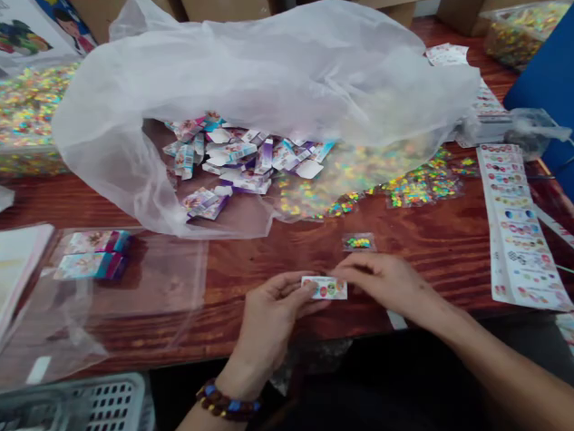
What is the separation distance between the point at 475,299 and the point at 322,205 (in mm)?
263

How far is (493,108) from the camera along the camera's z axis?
1.546ft

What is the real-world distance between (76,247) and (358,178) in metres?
0.43

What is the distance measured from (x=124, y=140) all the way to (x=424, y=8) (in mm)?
1226

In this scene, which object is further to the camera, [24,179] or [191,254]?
[24,179]

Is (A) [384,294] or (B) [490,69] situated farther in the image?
(B) [490,69]

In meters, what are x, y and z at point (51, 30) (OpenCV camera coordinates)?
(-0.578, -0.599, 0.646)

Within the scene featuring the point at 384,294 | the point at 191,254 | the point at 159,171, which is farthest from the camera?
the point at 191,254

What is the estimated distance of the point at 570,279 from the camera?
14.91 inches

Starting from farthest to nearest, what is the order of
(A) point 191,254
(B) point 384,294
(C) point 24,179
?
(C) point 24,179
(A) point 191,254
(B) point 384,294

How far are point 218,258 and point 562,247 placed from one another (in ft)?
1.65

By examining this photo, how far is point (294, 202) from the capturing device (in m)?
0.49

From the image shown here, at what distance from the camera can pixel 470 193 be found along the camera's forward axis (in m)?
0.46

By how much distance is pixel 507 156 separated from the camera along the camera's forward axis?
471 mm

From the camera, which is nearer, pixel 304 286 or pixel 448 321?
pixel 448 321

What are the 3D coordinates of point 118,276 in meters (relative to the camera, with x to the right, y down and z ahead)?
(-0.247, 0.115, 0.472)

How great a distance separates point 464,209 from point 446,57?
0.51 metres

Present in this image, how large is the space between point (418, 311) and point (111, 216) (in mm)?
511

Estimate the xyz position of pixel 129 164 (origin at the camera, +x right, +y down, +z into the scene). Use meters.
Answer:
(-0.190, -0.084, 0.354)

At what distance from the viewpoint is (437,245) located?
0.42 meters

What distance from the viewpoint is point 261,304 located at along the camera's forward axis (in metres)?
0.33

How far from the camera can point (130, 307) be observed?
443 millimetres

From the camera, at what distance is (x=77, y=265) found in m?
0.43
